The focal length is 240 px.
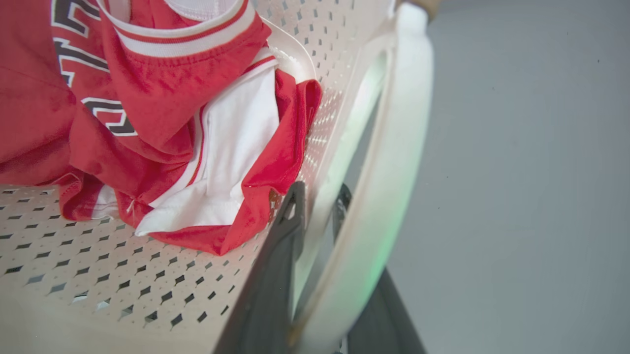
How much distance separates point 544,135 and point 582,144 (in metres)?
0.07

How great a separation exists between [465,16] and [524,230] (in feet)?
1.24

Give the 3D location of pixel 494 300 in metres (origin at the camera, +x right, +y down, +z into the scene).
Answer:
(0.297, 0.208, 0.386)

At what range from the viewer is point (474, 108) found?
1.327 ft

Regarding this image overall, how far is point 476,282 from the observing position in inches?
15.29

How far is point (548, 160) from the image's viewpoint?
0.40 m

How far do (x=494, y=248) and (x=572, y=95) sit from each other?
307 mm

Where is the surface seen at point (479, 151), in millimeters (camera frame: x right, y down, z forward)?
(279, -39, 403)

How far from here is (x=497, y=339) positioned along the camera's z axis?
14.80 inches

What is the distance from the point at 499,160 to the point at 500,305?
9.45 inches

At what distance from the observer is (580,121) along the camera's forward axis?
1.323 feet

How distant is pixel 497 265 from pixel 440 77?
1.072ft

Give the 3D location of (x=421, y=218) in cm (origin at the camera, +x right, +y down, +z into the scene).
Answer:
(17.2, 7.0, 38.7)

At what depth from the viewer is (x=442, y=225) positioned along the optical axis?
1.287ft

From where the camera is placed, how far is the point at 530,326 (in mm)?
382

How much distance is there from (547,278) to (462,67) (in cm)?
38.6

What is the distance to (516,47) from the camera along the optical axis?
404 millimetres

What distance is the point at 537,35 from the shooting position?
0.40 metres
